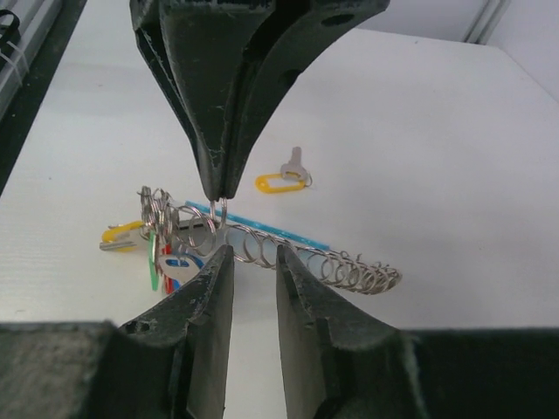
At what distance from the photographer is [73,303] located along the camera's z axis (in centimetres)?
24.0

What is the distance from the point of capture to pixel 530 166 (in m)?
0.459

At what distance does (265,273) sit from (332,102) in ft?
0.867

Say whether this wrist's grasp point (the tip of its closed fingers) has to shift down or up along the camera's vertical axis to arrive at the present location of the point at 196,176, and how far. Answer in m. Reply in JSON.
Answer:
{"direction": "up", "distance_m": 0.047}

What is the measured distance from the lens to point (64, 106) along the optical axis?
36.2 centimetres

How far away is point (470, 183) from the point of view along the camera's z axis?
414mm

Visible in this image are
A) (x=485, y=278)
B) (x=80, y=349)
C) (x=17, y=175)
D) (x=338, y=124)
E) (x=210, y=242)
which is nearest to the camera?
(x=80, y=349)

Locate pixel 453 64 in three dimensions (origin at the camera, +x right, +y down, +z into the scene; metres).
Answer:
(0.277, -0.232, 0.612)

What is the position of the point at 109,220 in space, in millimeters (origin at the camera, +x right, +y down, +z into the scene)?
(-134, 9, 287)

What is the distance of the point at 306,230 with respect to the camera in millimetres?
324

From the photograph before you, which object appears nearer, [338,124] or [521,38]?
[338,124]

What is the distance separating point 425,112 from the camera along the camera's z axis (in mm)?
496

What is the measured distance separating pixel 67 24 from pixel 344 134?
0.389m

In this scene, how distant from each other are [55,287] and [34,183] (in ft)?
0.336

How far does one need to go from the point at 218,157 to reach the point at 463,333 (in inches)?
4.76

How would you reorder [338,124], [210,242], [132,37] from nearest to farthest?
[210,242] < [338,124] < [132,37]

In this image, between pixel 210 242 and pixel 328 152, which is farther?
pixel 328 152

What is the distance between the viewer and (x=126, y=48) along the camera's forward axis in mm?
452

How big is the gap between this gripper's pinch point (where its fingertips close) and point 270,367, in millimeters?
125

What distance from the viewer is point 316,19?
0.299 ft

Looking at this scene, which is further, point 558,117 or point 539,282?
point 558,117

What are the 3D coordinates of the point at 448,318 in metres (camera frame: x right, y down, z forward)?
(0.130, 0.084, 0.295)

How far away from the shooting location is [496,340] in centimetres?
3.4

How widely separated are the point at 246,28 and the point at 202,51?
0.013 metres

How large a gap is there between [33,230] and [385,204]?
0.300 m

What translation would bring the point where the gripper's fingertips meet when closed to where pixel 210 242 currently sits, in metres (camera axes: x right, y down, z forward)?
(-0.026, 0.000, 0.044)

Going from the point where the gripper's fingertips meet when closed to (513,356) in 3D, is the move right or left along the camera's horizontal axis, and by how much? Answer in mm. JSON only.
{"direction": "right", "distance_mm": 30}
